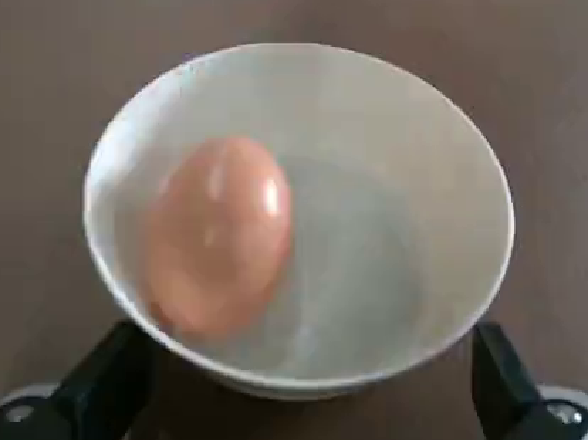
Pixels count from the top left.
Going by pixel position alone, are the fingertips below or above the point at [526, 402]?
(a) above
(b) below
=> a
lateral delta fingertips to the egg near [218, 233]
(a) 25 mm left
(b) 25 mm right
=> a
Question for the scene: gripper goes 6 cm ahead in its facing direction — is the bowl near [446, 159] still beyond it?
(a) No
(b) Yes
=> a
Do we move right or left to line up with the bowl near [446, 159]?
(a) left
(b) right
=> b
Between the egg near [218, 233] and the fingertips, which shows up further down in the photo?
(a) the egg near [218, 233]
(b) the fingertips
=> b
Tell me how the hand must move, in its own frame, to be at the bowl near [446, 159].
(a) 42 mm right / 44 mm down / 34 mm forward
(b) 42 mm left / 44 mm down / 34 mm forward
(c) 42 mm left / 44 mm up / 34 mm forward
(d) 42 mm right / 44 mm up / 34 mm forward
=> d
